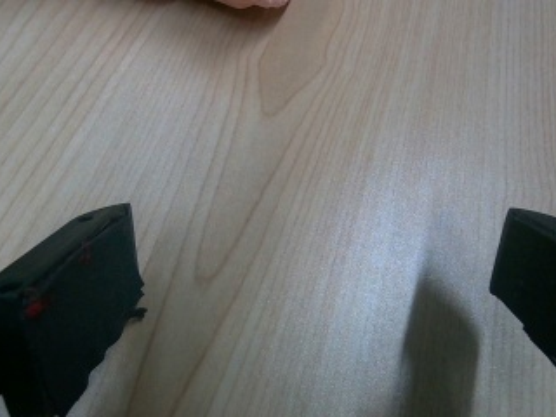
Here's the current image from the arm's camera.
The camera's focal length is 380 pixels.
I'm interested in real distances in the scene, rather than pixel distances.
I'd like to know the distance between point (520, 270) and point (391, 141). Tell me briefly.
Close to 59 mm.

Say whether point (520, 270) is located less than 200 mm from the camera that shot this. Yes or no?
Yes.

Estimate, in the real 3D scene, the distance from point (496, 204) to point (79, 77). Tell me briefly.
Close to 143 mm.

